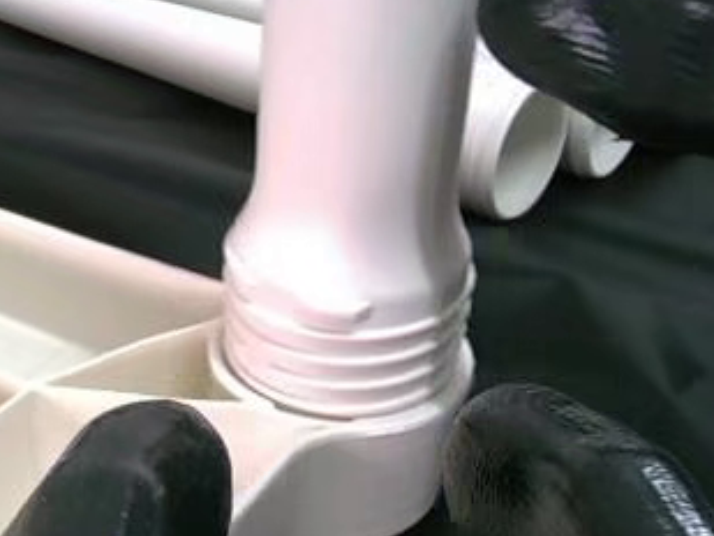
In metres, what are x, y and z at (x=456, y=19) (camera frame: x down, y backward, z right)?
(-0.038, -0.152, 0.015)

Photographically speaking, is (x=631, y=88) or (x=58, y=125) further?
(x=58, y=125)

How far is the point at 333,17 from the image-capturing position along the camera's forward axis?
0.484 ft

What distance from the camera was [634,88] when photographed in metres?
0.123

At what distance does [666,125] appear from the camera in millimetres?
120

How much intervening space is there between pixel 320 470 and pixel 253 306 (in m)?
0.034

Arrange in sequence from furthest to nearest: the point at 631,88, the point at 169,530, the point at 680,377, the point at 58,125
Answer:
the point at 58,125
the point at 680,377
the point at 631,88
the point at 169,530

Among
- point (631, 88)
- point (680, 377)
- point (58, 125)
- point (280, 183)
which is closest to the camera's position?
point (631, 88)

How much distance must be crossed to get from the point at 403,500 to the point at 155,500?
0.119m

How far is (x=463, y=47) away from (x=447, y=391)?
66mm

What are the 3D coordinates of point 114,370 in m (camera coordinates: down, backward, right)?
(0.021, -0.192, -0.050)

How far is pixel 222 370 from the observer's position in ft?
0.587

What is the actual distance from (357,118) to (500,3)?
2.8 centimetres

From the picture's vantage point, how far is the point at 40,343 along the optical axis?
228mm

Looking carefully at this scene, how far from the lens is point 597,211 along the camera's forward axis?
36.7 cm

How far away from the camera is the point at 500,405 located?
0.306 ft

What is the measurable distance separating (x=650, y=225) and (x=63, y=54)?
11.13 inches

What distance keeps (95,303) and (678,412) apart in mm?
157

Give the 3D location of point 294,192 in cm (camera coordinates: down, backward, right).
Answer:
(-1.3, -16.3, -1.1)

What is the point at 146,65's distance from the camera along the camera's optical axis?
410 millimetres

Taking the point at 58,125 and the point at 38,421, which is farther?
the point at 58,125

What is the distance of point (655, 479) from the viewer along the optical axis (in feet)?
0.237

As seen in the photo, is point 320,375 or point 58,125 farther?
point 58,125
